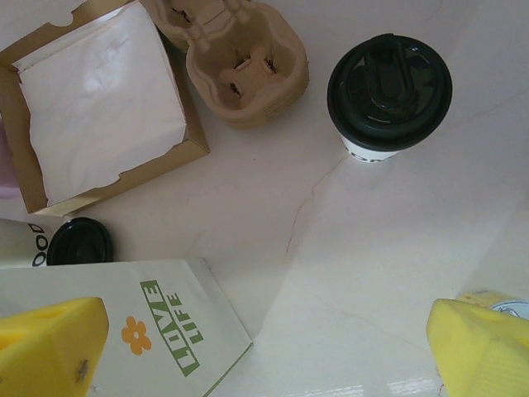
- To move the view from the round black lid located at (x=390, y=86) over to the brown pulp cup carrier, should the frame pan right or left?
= left
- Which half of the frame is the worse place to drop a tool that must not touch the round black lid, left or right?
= right
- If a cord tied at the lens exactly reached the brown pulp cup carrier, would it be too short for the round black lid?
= no
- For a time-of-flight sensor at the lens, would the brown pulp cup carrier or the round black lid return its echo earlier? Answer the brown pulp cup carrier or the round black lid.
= the round black lid
